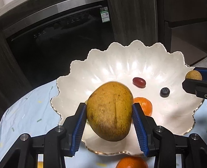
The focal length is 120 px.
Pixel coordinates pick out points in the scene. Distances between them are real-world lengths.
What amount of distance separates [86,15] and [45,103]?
48.5 cm

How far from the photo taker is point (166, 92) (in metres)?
0.230

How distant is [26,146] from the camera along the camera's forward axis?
6.0 centimetres

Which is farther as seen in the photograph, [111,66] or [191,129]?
[111,66]

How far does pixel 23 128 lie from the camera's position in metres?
0.249

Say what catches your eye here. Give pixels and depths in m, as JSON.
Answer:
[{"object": "white bowl", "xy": [123, 62], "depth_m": 0.324}]

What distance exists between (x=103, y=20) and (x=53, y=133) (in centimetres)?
65.1

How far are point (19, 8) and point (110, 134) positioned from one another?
0.666m

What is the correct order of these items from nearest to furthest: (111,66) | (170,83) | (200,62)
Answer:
(170,83)
(111,66)
(200,62)

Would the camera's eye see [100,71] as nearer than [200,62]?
Yes

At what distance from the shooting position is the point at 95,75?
0.312 meters

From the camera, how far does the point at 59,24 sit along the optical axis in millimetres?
546

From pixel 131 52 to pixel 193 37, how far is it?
0.801 metres

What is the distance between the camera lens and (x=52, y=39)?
582 mm

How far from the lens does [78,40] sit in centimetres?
63.3

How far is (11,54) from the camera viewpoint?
0.533m

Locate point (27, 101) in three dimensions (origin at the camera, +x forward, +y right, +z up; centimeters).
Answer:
(32.1, -22.9, -5.6)

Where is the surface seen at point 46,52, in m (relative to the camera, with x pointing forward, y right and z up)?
(0.612, -0.317, 0.168)
